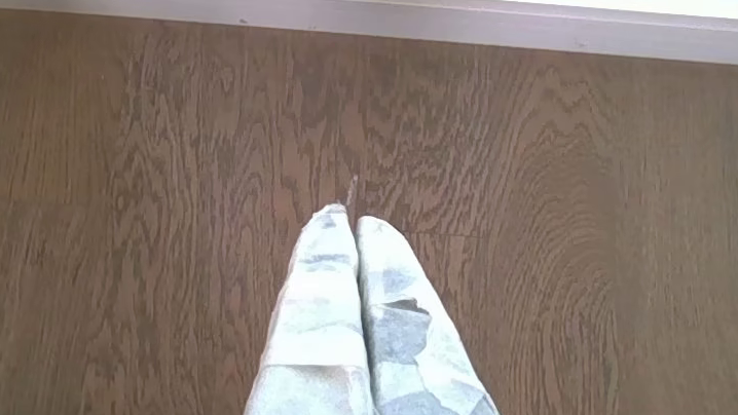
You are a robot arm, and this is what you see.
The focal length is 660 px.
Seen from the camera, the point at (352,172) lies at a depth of 70 cm.
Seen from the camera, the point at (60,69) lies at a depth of 69 cm.
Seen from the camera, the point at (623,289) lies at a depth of 69 cm.
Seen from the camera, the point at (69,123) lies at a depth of 68 cm.
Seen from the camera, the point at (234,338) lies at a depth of 63 cm.
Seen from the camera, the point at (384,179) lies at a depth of 70 cm.
